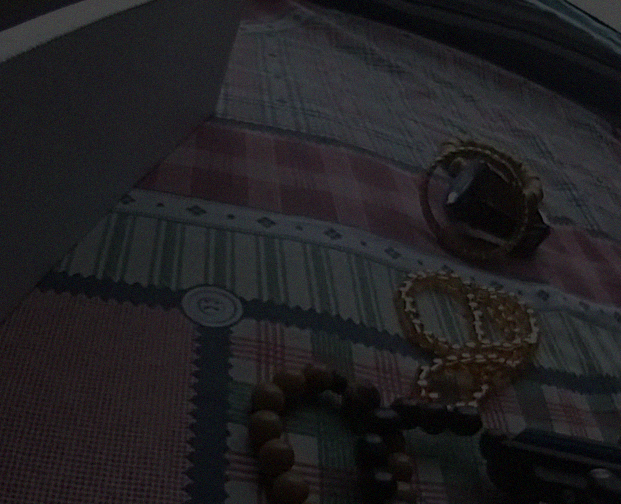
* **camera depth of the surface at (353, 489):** 0.181m
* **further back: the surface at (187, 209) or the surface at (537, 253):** the surface at (537, 253)
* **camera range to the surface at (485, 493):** 0.199m
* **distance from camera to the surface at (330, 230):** 0.290m
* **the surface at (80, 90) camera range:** 0.177m
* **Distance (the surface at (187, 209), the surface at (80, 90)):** 0.099m
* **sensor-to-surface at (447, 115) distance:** 0.502m
